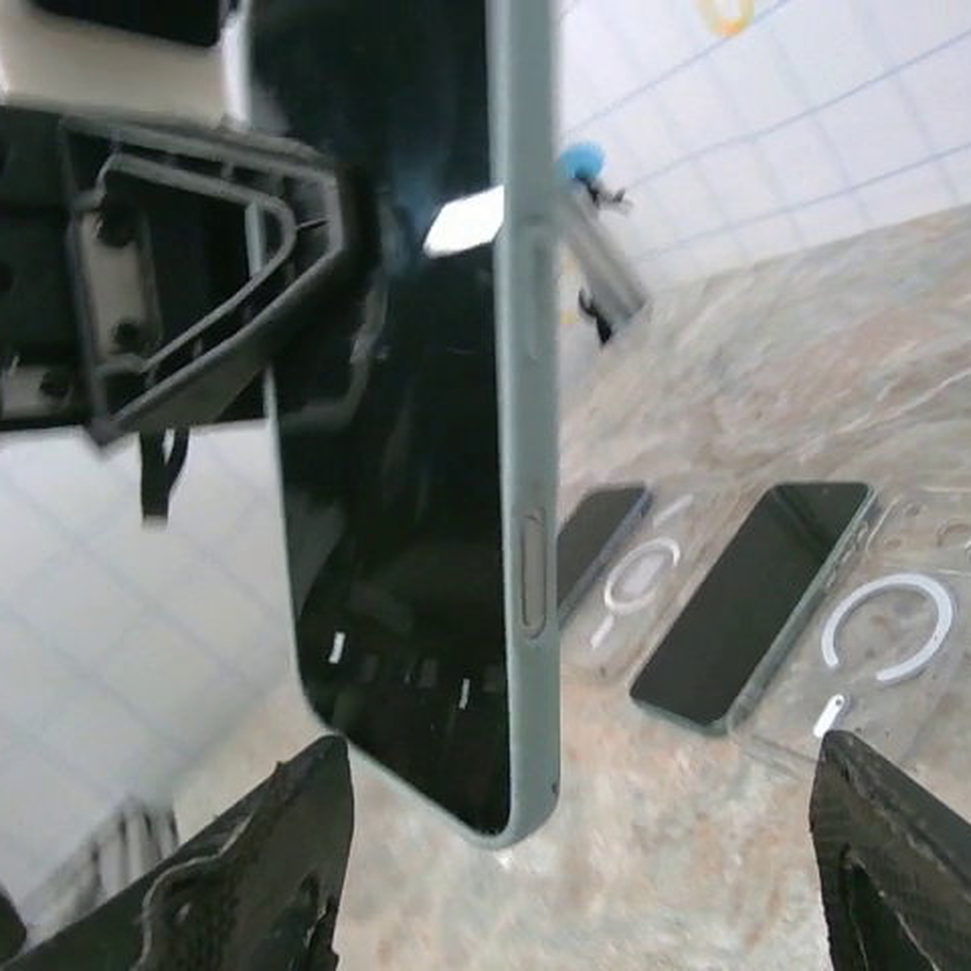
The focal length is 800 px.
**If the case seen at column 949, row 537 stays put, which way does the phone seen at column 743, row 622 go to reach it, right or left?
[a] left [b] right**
b

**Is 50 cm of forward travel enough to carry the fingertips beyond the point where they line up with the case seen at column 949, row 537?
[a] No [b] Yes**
b

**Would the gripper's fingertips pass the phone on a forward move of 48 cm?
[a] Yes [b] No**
a

